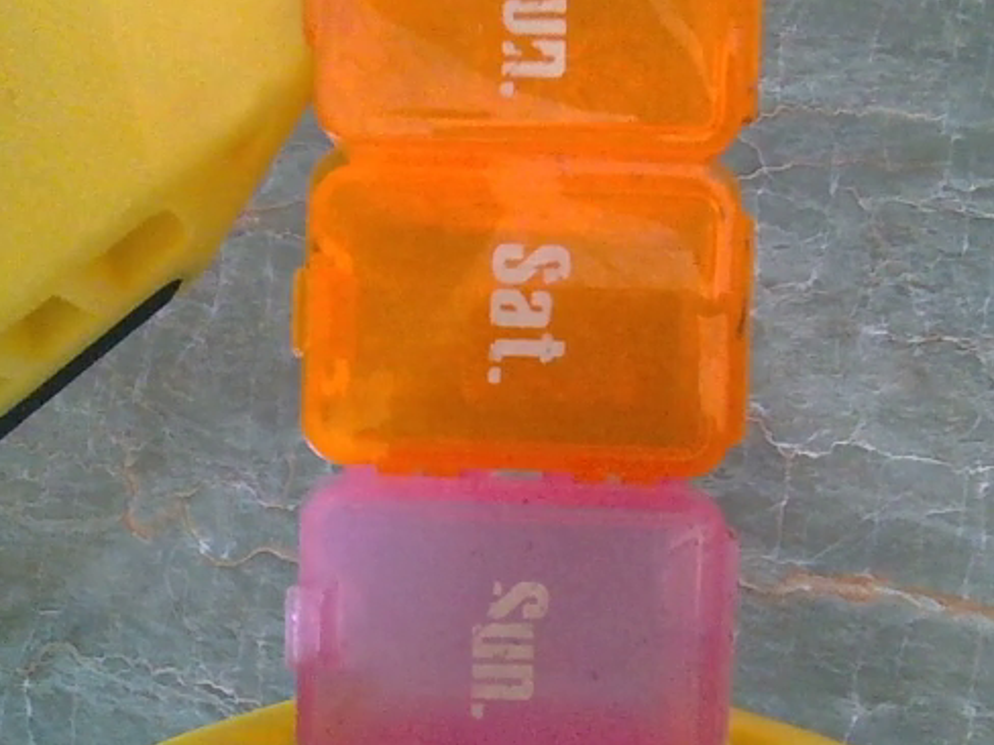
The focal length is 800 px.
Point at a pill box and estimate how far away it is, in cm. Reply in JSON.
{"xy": [538, 314], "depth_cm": 7.1}
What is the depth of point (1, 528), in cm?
26.4
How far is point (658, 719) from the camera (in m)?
0.069
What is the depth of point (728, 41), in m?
0.072
